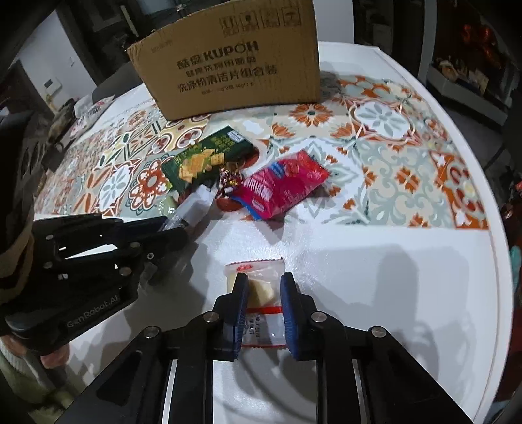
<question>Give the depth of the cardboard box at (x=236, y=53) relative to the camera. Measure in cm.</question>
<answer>The cardboard box at (x=236, y=53) sits about 16.2 cm away.</answer>
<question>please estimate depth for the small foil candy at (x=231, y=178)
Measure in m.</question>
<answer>The depth is 0.164 m.</answer>
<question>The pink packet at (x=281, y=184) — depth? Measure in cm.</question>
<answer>Looks like 14.2 cm.</answer>
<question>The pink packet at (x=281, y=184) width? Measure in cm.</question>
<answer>Best guess: 3.7 cm.</answer>
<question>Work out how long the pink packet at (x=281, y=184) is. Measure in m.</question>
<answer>It's 0.062 m long.</answer>
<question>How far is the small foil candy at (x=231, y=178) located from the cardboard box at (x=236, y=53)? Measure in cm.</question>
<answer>That's roughly 15.2 cm.</answer>
